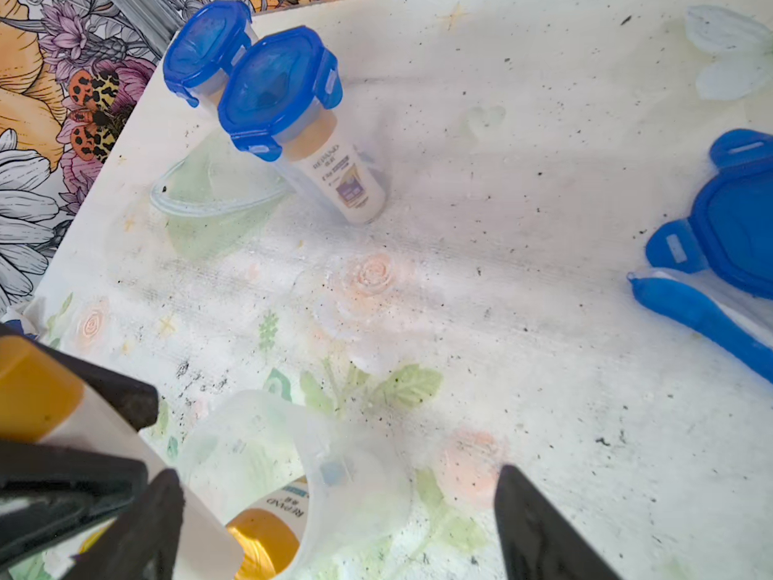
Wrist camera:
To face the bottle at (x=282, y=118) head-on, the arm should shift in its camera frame up.
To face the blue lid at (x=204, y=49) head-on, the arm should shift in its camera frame up.
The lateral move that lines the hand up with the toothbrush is eight inches to the right.
